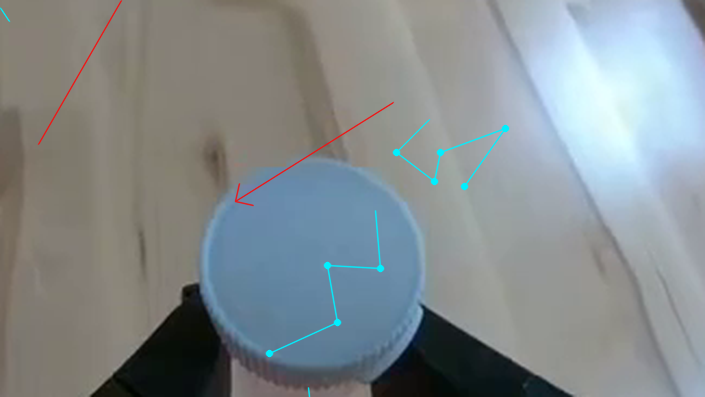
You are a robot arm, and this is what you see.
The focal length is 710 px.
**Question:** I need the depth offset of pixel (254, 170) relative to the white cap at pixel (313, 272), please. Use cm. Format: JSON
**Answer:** {"estimate_cm": 15.3}

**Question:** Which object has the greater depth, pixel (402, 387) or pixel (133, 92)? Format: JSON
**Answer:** {"estimate": "pixel (133, 92)"}

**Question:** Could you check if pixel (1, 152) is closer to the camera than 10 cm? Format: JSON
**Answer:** {"estimate": false}

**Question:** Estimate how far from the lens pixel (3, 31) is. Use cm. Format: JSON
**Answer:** {"estimate_cm": 22.1}

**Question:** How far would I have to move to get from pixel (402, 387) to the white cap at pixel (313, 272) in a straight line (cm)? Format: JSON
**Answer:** {"estimate_cm": 2.0}

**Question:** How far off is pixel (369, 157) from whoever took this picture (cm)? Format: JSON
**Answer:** {"estimate_cm": 25.3}

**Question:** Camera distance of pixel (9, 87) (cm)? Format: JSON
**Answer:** {"estimate_cm": 21.3}

